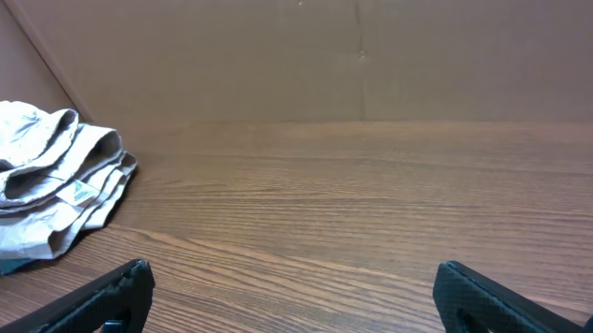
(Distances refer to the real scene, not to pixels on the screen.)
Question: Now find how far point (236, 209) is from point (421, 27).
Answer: 41.5cm

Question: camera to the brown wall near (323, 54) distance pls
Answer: 57.7cm

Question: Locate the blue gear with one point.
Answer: I can't answer that: there isn't a blue gear in the photo.

